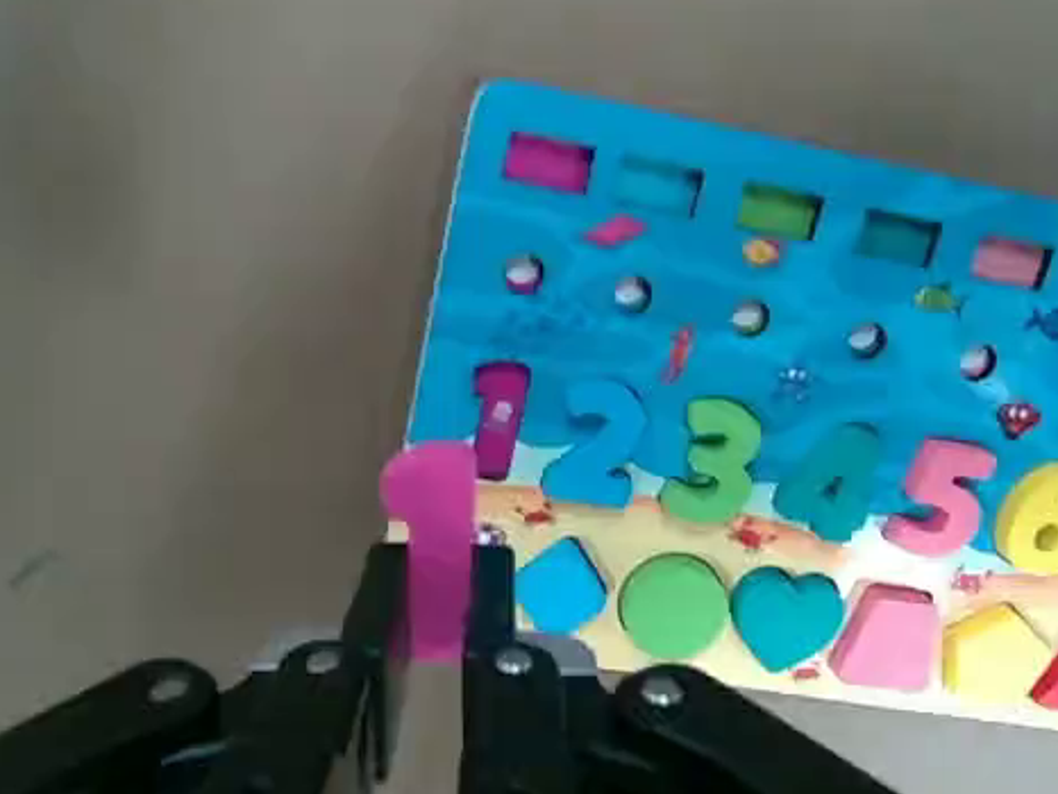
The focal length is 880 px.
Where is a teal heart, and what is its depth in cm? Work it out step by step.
Location: (784, 613)
Opposite edges: (741, 634), (835, 587)
Apparent size = sqrt((835 - 741)^2 + (634 - 587)^2) = 105 px
True size ≈ 3.3 cm
Depth = focal length * true size / apparent size = 880 * 3.3 / 105 = 27.7 cm
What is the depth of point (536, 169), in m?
0.248
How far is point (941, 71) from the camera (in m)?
0.253
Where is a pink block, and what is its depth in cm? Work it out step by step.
Location: (884, 647)
Opposite edges: (845, 630), (937, 645)
Apparent size = sqrt((937 - 845)^2 + (645 - 630)^2) = 93 px
True size ≈ 3.2 cm
Depth = focal length * true size / apparent size = 880 * 3.2 / 93 = 30.3 cm
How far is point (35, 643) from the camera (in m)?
0.270
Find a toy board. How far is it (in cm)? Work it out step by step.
Location: (829, 425)
Opposite edges: (791, 691), (891, 165)
Apparent size = sqrt((891 - 791)^2 + (691 - 165)^2) = 535 px
True size ≈ 17.1 cm
Depth = focal length * true size / apparent size = 880 * 17.1 / 535 = 28.1 cm
